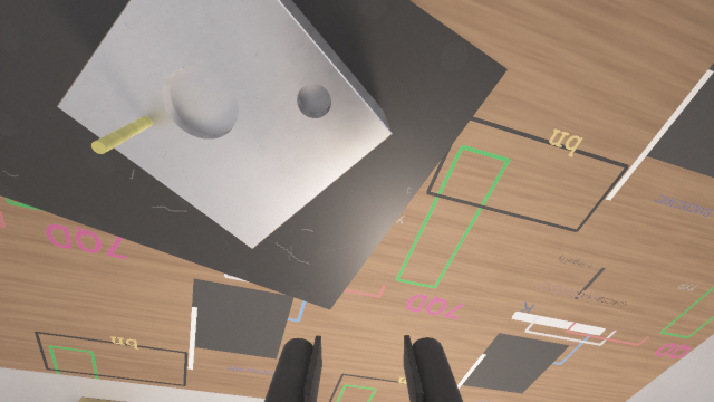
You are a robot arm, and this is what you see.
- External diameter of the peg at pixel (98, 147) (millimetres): 5
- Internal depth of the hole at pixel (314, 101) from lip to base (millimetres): 9
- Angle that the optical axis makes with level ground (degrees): 59
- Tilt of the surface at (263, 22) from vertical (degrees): 90
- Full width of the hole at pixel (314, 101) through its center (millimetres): 15
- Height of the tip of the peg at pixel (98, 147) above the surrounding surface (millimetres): 31
